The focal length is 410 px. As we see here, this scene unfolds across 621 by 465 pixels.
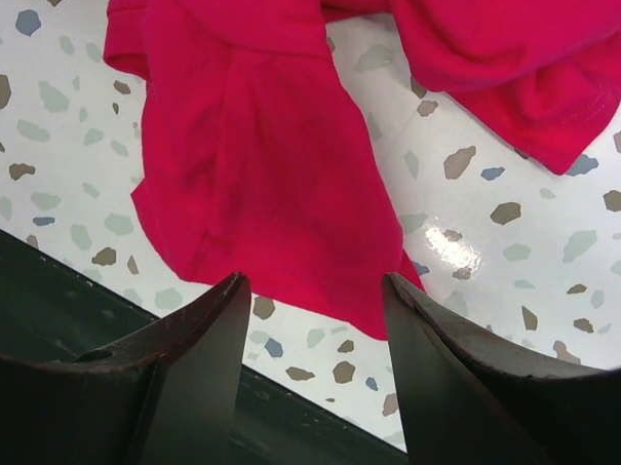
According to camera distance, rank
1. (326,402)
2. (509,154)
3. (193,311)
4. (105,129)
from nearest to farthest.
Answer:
(193,311)
(509,154)
(105,129)
(326,402)

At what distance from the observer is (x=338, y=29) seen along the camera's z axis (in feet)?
0.659

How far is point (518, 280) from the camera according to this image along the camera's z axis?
0.758 feet

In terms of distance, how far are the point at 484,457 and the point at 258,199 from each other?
0.167 meters

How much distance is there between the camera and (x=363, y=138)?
17.4 centimetres

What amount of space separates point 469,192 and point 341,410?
174 millimetres

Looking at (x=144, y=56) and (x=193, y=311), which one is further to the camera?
(x=144, y=56)

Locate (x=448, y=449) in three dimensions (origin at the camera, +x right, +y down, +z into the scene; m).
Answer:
(0.026, 0.041, 0.075)

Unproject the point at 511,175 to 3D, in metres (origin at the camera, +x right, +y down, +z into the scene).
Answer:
(0.107, -0.031, 0.212)

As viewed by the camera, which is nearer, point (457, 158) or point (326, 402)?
point (457, 158)

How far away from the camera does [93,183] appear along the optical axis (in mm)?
252

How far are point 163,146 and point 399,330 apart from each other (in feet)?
0.452

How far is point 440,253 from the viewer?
0.233 metres

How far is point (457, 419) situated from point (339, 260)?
0.152 metres

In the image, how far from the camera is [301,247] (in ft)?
0.768

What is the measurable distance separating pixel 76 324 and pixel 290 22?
0.256m

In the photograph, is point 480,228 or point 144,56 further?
point 480,228

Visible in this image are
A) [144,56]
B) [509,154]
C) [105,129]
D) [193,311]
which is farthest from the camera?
[105,129]

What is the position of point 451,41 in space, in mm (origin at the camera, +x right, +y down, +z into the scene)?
(58, -78, 163)

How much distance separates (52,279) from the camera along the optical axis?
279 mm

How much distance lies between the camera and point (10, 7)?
222mm

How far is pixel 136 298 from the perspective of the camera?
0.908 ft
